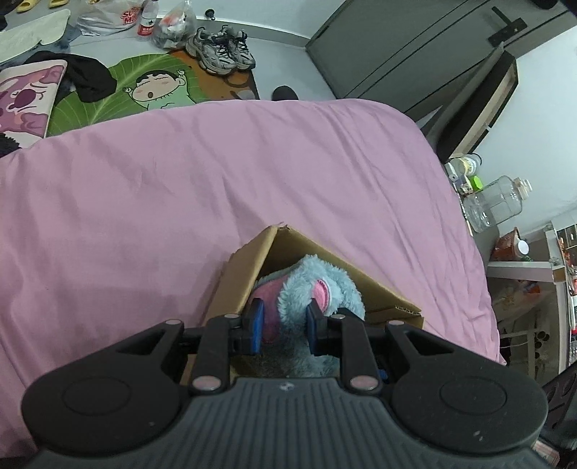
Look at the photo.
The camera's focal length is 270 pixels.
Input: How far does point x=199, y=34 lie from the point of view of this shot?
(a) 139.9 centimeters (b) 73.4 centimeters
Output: (b) 73.4 centimeters
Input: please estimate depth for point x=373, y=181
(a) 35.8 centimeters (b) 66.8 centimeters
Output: (a) 35.8 centimeters
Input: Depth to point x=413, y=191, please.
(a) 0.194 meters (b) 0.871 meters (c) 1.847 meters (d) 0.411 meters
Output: (d) 0.411 meters
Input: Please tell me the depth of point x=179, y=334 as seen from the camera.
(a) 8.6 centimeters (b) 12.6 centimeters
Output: (a) 8.6 centimeters
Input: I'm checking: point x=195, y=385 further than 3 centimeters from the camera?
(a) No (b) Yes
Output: (b) Yes
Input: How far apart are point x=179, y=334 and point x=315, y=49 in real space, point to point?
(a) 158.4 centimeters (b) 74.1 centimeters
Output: (a) 158.4 centimeters
